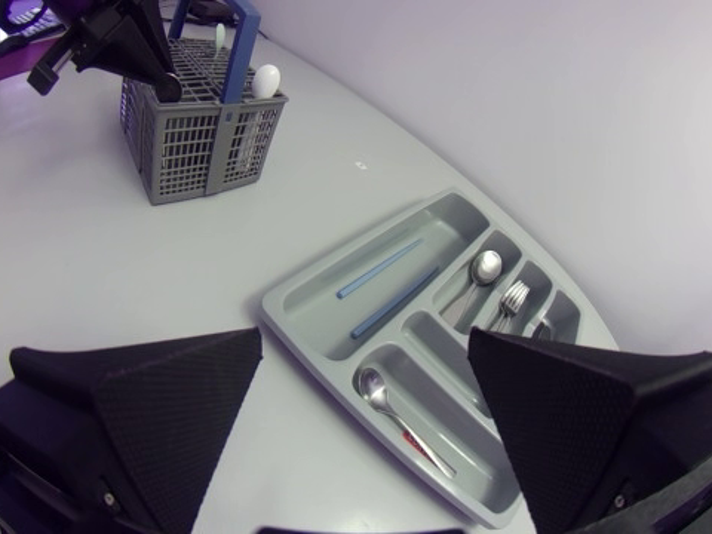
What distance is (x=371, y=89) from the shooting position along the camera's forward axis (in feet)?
2.497

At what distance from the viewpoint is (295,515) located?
188mm

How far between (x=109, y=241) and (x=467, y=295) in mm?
419

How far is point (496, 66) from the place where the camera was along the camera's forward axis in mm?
559

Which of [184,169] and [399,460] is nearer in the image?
[399,460]

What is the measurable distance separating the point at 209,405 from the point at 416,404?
0.247 metres

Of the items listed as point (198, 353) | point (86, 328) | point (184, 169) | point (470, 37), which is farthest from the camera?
point (470, 37)

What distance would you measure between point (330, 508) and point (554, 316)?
41.0 cm

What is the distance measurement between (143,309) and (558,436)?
0.287 metres

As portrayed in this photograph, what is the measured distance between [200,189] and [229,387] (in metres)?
0.310

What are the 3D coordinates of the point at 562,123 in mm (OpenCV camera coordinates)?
(404, -277, 527)

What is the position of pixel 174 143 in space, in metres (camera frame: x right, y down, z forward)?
(-0.172, -0.113, 0.268)

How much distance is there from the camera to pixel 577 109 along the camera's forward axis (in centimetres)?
49.4

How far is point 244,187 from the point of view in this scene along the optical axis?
387mm

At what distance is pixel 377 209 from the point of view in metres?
0.466

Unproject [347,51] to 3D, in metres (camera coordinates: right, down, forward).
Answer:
(-0.026, -0.560, 0.750)

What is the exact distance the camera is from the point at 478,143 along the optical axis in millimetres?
659

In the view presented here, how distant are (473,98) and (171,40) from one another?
584 mm

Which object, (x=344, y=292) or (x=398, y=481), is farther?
(x=344, y=292)

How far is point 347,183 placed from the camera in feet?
1.588

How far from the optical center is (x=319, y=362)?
24.5cm

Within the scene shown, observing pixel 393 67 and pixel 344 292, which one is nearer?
pixel 344 292

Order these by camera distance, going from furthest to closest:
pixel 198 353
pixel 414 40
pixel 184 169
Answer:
pixel 414 40 > pixel 184 169 > pixel 198 353
